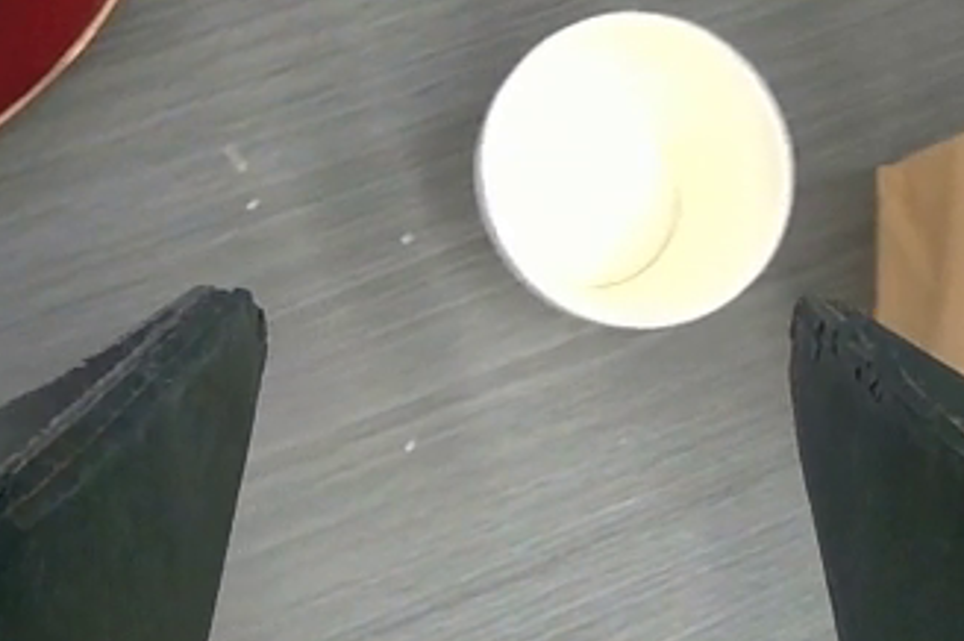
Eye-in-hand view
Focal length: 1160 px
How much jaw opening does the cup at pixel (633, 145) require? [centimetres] 8.9 centimetres
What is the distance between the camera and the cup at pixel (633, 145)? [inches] 16.0 inches
